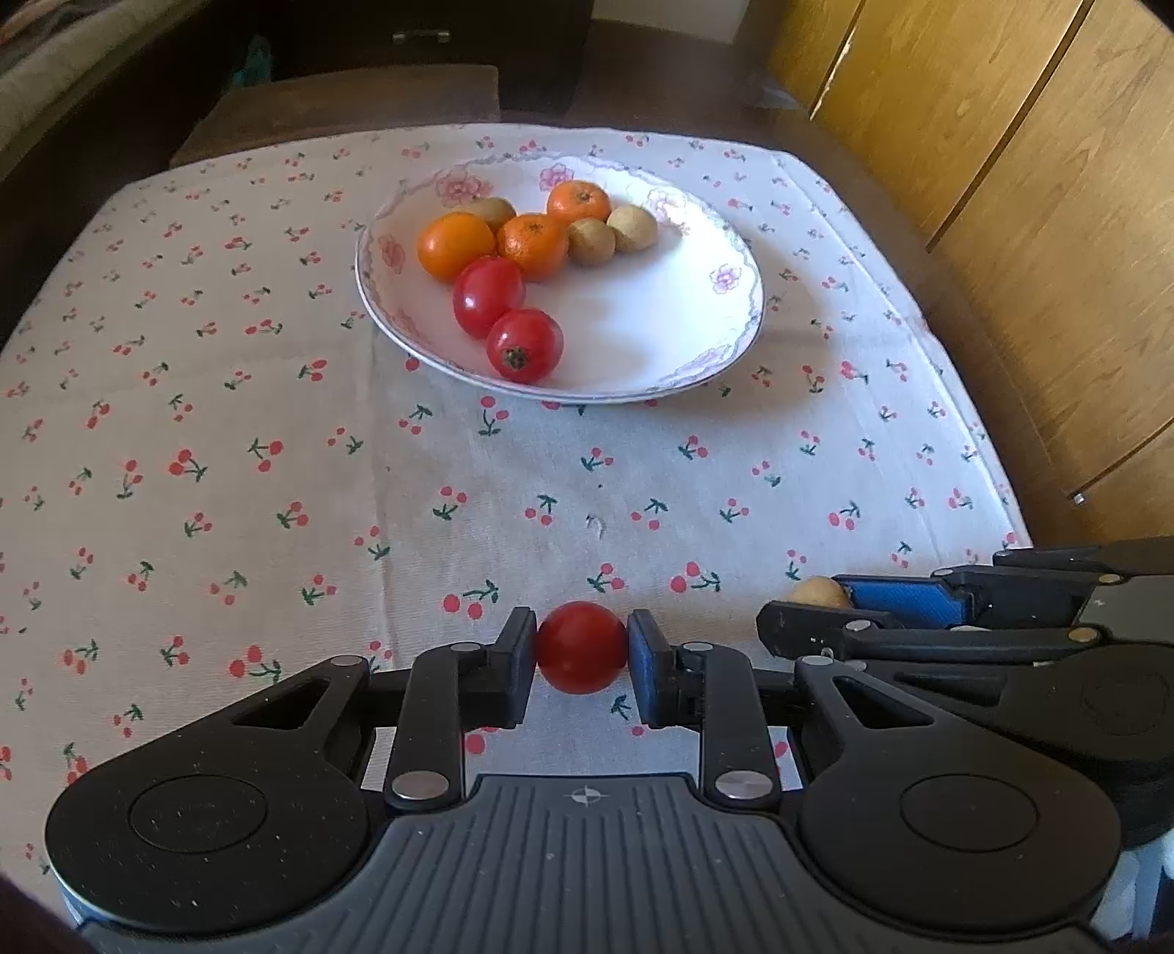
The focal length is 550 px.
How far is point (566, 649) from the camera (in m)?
0.145
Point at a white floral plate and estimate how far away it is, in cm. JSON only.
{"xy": [660, 346], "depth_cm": 24.3}
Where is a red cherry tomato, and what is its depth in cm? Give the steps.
Pixel: (581, 648)
Edges: (582, 601), (582, 695)
Size in pixels = 695 - 601 = 94 px
True size: about 2.7 cm
Distance from the camera = focal length * true size / size in pixels = 550 * 2.7 / 94 = 15.8 cm
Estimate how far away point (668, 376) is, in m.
0.219
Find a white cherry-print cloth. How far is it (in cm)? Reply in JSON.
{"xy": [220, 441], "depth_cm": 19.1}
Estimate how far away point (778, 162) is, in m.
0.379
